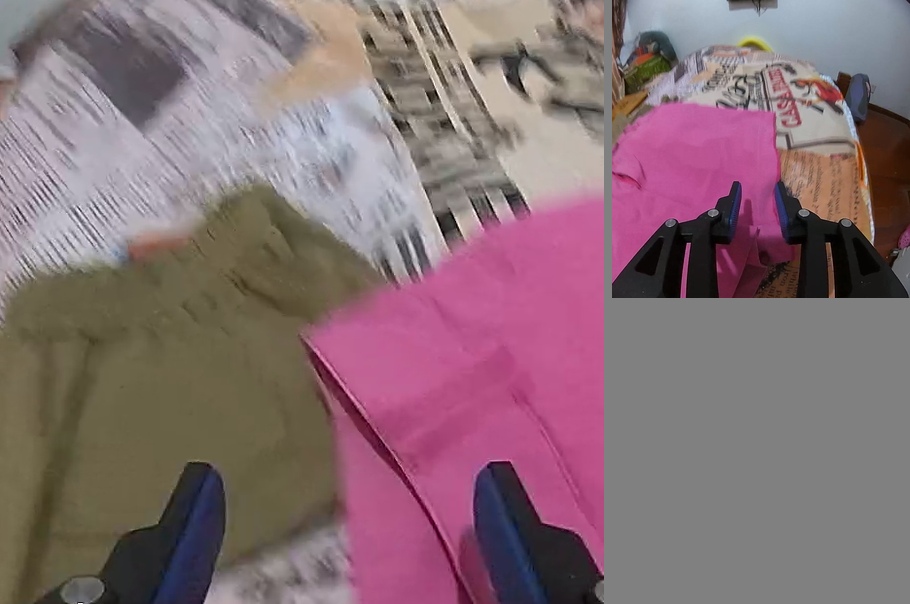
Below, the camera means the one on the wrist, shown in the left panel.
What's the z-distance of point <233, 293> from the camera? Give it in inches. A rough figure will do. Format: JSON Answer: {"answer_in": 12}
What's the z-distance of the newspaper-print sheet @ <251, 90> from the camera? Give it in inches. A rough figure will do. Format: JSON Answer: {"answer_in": 16}
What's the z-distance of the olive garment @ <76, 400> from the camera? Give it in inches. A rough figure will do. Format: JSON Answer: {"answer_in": 11}
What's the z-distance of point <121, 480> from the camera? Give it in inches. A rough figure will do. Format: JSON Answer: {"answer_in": 10}
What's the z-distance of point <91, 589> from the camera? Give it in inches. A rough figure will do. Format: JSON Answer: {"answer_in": 3}
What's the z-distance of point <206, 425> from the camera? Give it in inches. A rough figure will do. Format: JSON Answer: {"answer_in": 10}
